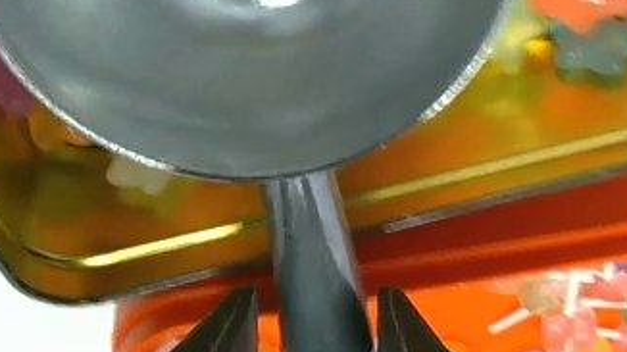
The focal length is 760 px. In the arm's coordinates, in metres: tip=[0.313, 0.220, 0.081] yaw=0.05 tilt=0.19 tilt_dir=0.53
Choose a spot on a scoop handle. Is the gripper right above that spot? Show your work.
Scoop handle: at (324, 318)
Spot straight below the gripper: (316, 305)
Gap right in the image ~ 0.000 m
Gap up in the image ~ 0.007 m
Image right, in the arm's axes = (cos(yaw), sin(yaw)) = (cos(0.05), sin(0.05)) = (0.999, 0.050)
Image up, in the arm's axes = (-sin(yaw), cos(yaw)) = (-0.050, 0.999)
Move = gap right * image right + gap up * image up = 0.000 * (0.999, 0.050) + 0.007 * (-0.050, 0.999) = (0.000, 0.007) m
Target = tip + move = (0.313, 0.220) + (0.000, 0.007) = (0.313, 0.227) m
Length of the move = sqrt(0.000**2 + 0.007**2) = 0.007 m
Lined up (within 0.02 m)? 0.007 < 0.02, so yes
